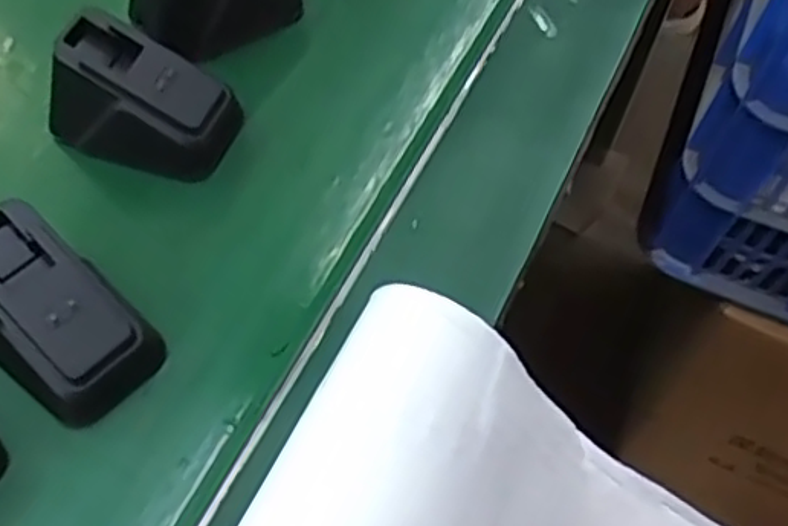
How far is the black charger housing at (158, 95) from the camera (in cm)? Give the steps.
Edges: (52, 51), (233, 141)
Real size ≈ 7.7 cm
Apparent size = √((233 − 52)² + (141 − 51)²) = 202 px
Focal length ≈ 860 px
Distance from the camera = focal length × real size ÷ apparent size = 860 × 7.7 ÷ 202 = 32.8 cm
